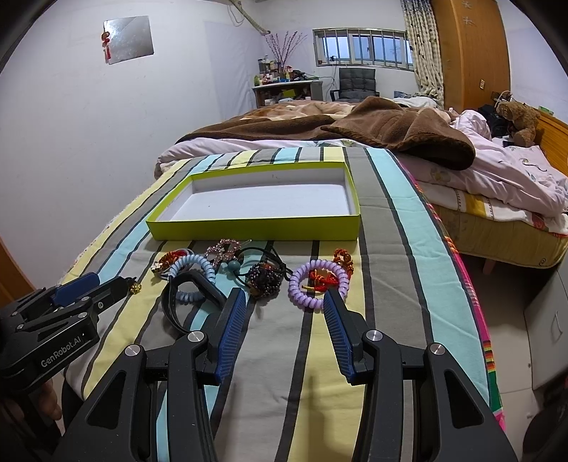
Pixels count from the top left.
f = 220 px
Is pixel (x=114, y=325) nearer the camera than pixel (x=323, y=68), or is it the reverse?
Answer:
Pixel (x=114, y=325).
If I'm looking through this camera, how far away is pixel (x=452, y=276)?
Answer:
169 mm.
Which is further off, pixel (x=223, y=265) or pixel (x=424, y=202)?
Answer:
Pixel (x=424, y=202).
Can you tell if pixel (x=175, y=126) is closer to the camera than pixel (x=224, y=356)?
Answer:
No.
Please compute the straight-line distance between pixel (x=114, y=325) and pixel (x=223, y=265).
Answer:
149 mm.
